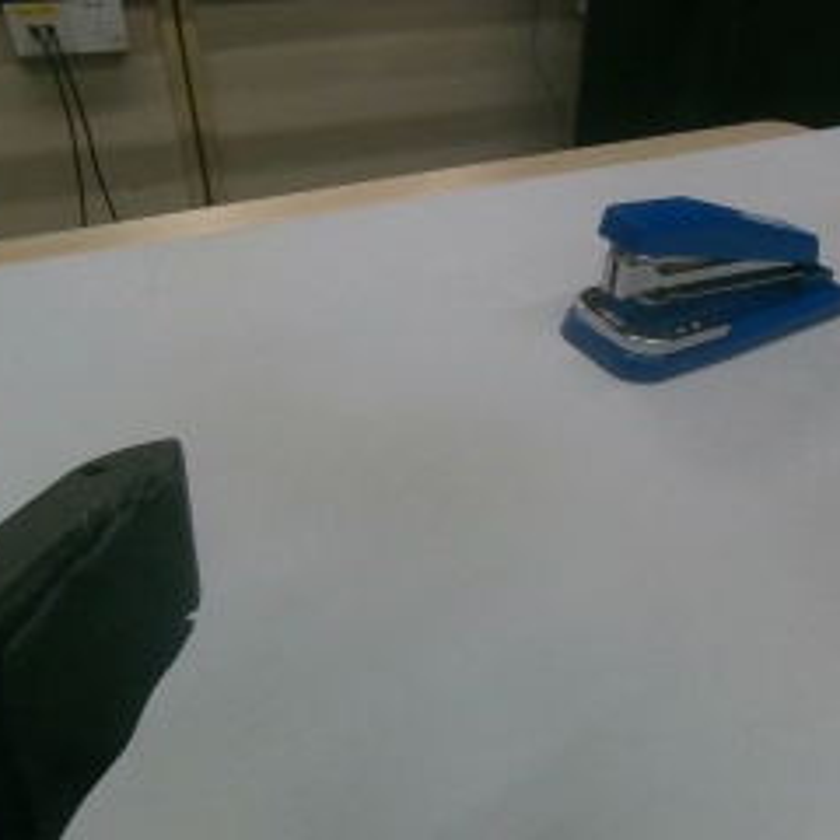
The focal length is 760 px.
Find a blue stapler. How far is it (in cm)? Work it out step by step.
Pixel: (715, 285)
Edges: (567, 315), (810, 235)
Span in pixels = sqrt((810 - 567)^2 + (315 - 235)^2) = 256 px
True span: about 11.3 cm
Depth = focal length * true span / span in pixels = 760 * 11.3 / 256 = 33.5 cm
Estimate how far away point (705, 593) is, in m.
0.212
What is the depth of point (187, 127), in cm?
136.8
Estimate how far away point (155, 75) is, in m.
1.300
